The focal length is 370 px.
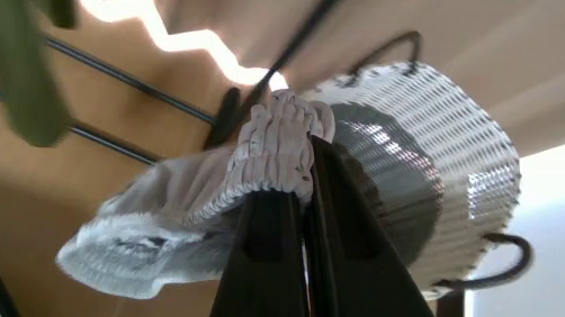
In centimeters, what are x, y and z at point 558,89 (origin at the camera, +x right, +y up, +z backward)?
(66.0, 16.5, -88.8)

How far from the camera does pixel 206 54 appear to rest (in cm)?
90.6

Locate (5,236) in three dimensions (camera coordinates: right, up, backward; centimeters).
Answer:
(-49.4, -14.0, -63.2)

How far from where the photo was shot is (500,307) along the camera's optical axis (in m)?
0.86

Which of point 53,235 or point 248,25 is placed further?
point 248,25

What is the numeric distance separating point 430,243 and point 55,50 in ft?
2.76

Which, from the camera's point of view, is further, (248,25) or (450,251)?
(248,25)

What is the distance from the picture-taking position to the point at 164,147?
2.631 feet

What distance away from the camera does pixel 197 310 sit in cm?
74.2

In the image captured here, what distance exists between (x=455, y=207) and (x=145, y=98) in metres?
0.67

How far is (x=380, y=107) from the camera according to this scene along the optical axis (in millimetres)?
718

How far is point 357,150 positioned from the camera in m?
0.85

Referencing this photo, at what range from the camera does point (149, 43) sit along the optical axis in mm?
848

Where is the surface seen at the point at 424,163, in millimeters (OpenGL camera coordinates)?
(298, -11, -772)

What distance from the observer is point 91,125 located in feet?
2.45

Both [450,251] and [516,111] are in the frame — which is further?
[516,111]

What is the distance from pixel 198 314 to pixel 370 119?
21.18 inches

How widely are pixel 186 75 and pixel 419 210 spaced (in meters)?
0.60

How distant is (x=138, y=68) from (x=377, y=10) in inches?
21.27

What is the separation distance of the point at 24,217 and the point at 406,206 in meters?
0.75

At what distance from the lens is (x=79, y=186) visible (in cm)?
70.6
